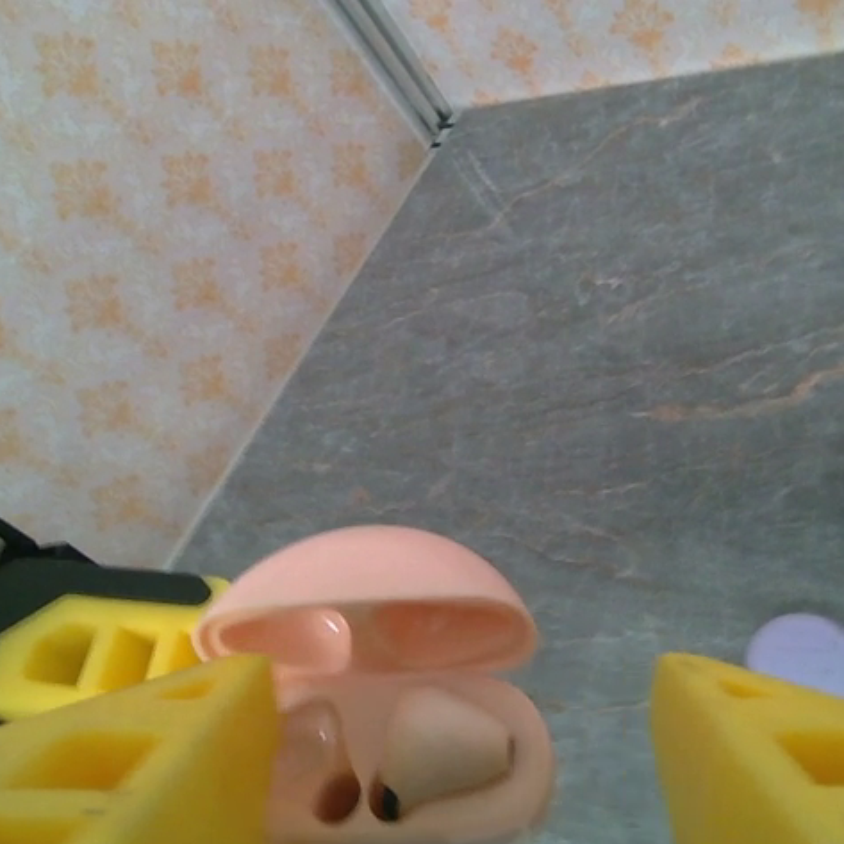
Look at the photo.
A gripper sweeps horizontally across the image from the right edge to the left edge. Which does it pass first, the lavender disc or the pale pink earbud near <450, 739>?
The lavender disc.
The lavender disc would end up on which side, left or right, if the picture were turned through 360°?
Right.
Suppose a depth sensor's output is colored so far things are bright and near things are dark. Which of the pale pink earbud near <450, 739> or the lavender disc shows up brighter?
The lavender disc.
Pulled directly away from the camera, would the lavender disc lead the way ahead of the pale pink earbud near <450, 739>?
Yes.
